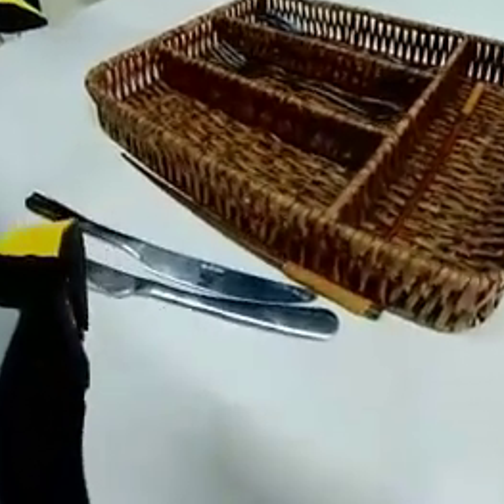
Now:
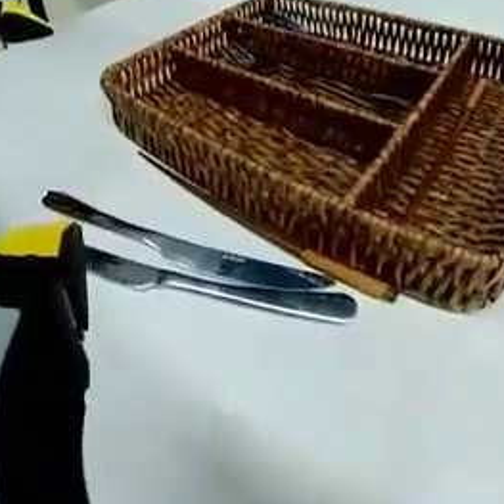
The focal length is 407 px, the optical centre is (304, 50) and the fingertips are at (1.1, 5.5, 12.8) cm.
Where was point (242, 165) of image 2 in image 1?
[222, 173]
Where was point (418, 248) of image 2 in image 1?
[403, 266]
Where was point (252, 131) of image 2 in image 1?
[238, 135]
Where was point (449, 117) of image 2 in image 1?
[443, 124]
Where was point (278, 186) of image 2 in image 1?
[259, 196]
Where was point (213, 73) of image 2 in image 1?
[200, 75]
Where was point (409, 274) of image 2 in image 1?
[393, 292]
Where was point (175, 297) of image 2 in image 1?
[155, 306]
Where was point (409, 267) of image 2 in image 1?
[393, 284]
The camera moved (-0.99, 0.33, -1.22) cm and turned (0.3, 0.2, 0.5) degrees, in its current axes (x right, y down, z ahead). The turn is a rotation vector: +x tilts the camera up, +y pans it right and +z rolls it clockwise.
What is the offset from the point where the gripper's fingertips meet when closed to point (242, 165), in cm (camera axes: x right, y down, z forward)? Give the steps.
Match in image 1: (222, 173)
Lens distortion: small
Without the rotation = (222, 173) rotated by (-0.3, -0.2, -0.5) degrees = (221, 176)
Shift in x = 221 - 242 = -21 px
Pixels from centre = 221 - 304 = -83 px
Depth = (focal length × move right - pixels from centre × move ahead) / shift = (407 × (-0.99) - (-83) × (-1.22)) / (-21) = (-402.93 - 101.26) / (-21) = -504.19 / (-21) = 24.0 cm
Right of the camera ≈ -3.8 cm
Down from the camera ≈ 7.1 cm
Offset = (right, down, depth) - fingertips = (-3.8, 7.1, 24.0) - (1.1, 5.5, 12.8) = (-4.9, 1.6, 11.2) cm
Between the fingers? no
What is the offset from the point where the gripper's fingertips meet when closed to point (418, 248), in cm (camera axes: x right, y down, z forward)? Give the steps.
Match in image 1: (403, 266)
Lens distortion: too large to triangulate
Depth ≈ 17.3 cm
Right of the camera ≈ 5.5 cm
Down from the camera ≈ 9.5 cm
Offset = (right, down, depth) - fingertips = (5.5, 9.5, 17.3) - (1.1, 5.5, 12.8) = (4.4, 4.0, 4.5) cm
Between the fingers? no
